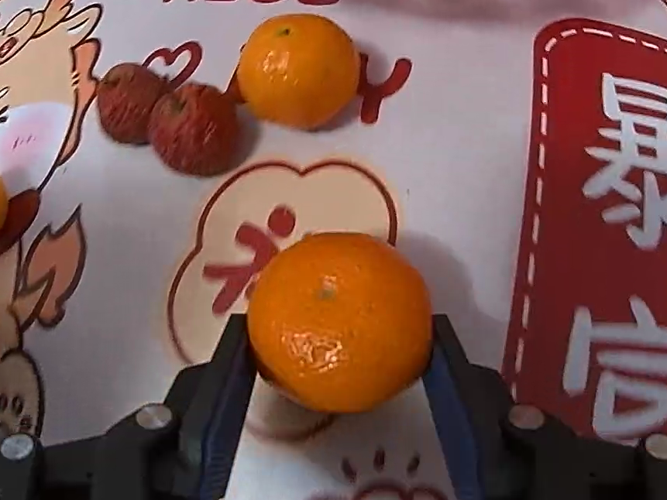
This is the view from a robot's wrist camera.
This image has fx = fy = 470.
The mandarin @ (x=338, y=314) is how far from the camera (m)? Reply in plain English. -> Estimated at 0.099 meters.
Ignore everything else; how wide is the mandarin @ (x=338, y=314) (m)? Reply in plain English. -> 0.042 meters
